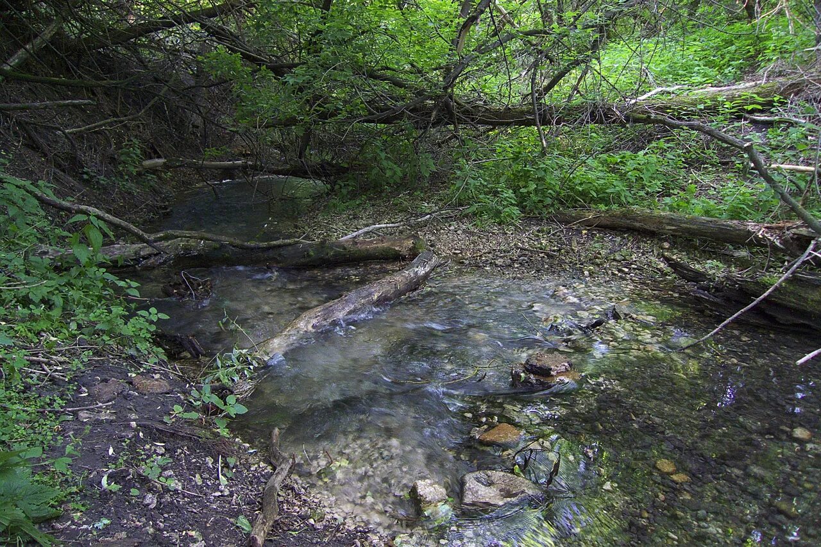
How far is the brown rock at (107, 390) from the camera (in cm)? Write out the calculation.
Opposite edges: (91, 397), (124, 383)
True span ≈ 24.2 cm
Apparent span = √((124 - 91)² + (397 - 383)²) = 36 px
Focal length ≈ 480 px
Distance = focal length · true span / apparent span = 480 · 24.2 / 36 = 322.7 cm
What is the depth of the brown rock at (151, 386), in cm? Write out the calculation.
Opposite edges: (131, 383), (172, 389)
True span ≈ 29.6 cm
Apparent span = √((172 - 131)² + (389 - 383)²) = 41 px
Distance = focal length · true span / apparent span = 480 · 29.6 / 41 = 346.5 cm
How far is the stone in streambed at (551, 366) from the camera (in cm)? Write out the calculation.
Opposite edges: (523, 363), (572, 366)
True span ≈ 41.4 cm
Apparent span = √((572 - 523)² + (366 - 363)²) = 49 px
Distance = focal length · true span / apparent span = 480 · 41.4 / 49 = 405.6 cm
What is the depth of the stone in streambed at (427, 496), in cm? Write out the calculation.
Opposite edges: (411, 493), (447, 493)
True span ≈ 21.5 cm
Apparent span = 447 - 411 = 36 px
Distance = focal length · true span / apparent span = 480 · 21.5 / 36 = 286.7 cm
